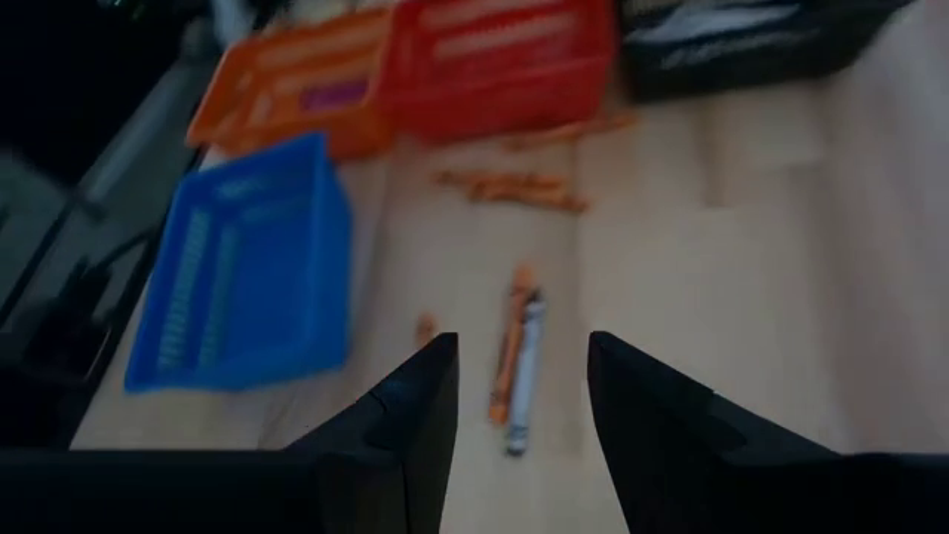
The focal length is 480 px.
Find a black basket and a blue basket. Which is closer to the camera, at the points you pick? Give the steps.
Black basket: at (789, 39), depth: about 26.0 cm
Blue basket: at (242, 328), depth: about 31.9 cm
Depths: 26.0 < 31.9
Closer: black basket
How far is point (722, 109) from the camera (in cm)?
29.8
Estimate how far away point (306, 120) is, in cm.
32.4
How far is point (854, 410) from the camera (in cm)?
20.4
